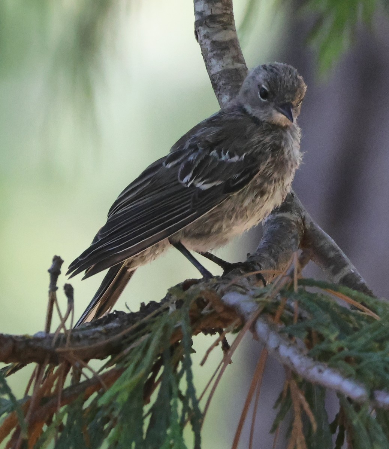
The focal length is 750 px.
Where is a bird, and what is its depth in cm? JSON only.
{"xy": [203, 184], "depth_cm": 27.2}
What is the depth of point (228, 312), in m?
0.186
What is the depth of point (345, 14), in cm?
24.3
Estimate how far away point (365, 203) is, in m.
0.322
